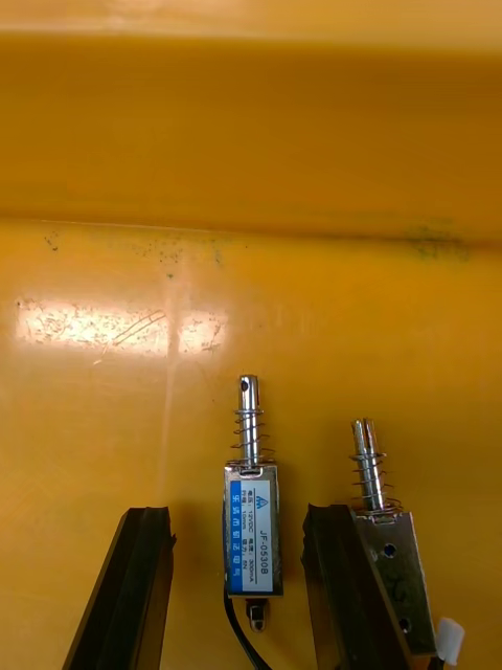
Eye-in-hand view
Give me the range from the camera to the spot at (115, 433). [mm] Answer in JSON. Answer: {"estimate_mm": 119}
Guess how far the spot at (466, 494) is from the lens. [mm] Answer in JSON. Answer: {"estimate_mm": 112}
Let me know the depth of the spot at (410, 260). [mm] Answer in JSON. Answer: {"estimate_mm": 125}
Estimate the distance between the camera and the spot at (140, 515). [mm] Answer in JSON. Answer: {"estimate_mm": 92}
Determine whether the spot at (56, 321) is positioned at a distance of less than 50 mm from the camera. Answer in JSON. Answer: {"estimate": false}
